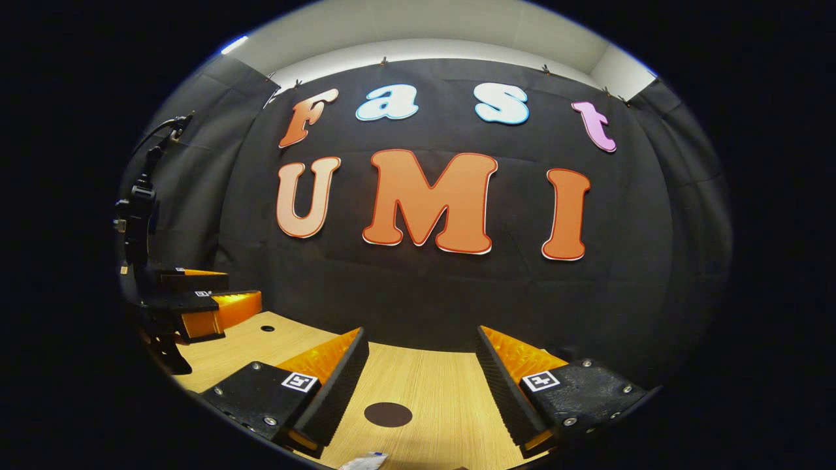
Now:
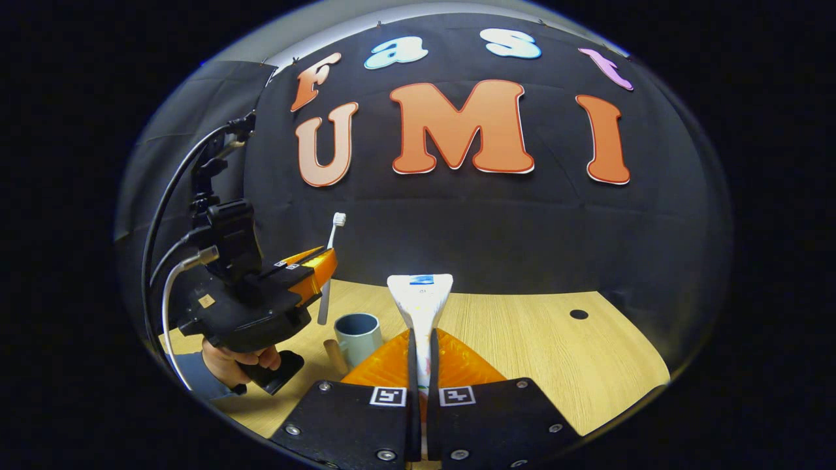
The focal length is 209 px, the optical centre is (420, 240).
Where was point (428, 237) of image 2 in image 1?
[388, 301]
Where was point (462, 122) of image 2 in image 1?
[431, 199]
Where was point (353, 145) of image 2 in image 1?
[330, 204]
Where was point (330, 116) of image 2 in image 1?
[313, 166]
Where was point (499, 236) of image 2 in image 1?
[451, 306]
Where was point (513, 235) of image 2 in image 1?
[464, 305]
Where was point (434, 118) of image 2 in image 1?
[407, 191]
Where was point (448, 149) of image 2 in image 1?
[415, 225]
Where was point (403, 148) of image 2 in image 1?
[375, 218]
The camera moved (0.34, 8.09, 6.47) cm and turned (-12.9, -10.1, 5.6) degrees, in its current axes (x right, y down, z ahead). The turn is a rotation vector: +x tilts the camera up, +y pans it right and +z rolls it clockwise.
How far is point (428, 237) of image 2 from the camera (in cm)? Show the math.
In image 1: (388, 301)
Lens distortion: too large to triangulate
Depth ≈ 57.2 cm
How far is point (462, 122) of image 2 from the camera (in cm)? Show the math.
In image 1: (431, 199)
Lens distortion: too large to triangulate
Depth ≈ 43.8 cm
